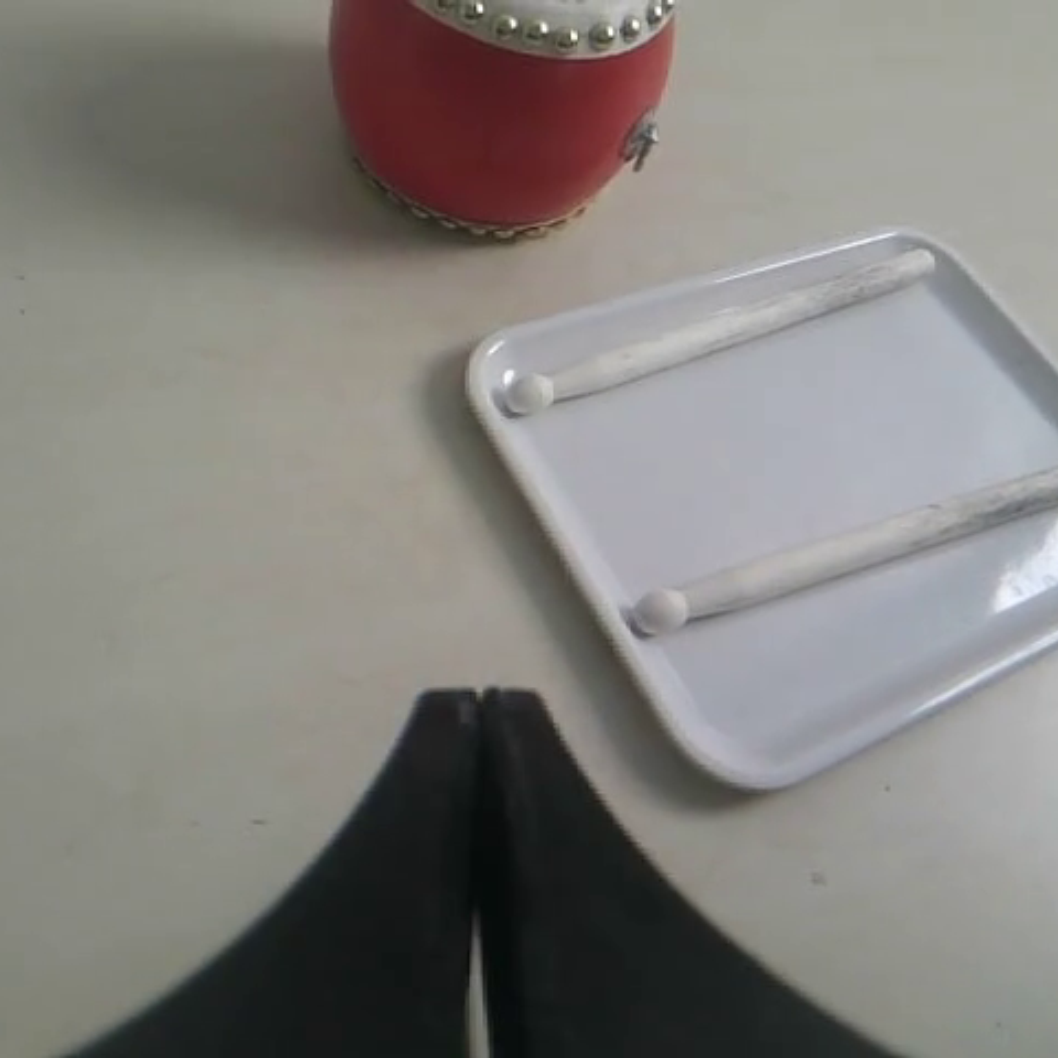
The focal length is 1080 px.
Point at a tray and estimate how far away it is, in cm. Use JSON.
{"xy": [911, 397], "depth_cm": 46.2}
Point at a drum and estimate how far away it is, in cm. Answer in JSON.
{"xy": [490, 111], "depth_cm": 39.9}
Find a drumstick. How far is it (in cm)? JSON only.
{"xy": [803, 567], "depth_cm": 39.9}
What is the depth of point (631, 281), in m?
0.468
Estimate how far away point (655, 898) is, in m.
0.078
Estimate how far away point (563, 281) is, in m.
0.459
